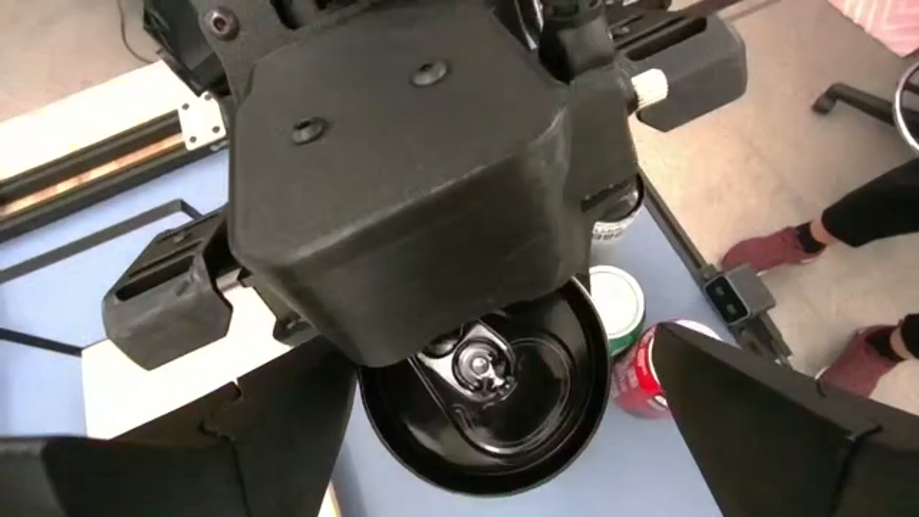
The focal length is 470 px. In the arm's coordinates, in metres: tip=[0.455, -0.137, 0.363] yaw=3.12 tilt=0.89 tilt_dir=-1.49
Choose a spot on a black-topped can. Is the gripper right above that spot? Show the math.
Black-topped can: pixel (488, 376)
Spot straight below the gripper: (506, 344)
Error right in the image ~ -0.005 m
Error up in the image ~ -0.008 m
Image right, in the arm's axes = (cos(yaw), sin(yaw)) = (cos(3.12), sin(3.12)) = (-1.000, 0.022)
Image up, in the arm's axes = (-sin(yaw), cos(yaw)) = (-0.022, -1.000)
Move = error right * image right + error up * image up = -0.005 * (-1.000, 0.022) + (-0.008) * (-0.022, -1.000) = (0.005, 0.008) m
Goal = tip + move = (0.455, -0.137) + (0.005, 0.008) = (0.460, -0.129) m
Distance to move = sqrt(0.005**2 + 0.008**2) = 0.009 m
Lined up (within 0.02 m)? 0.009 < 0.02, so yes
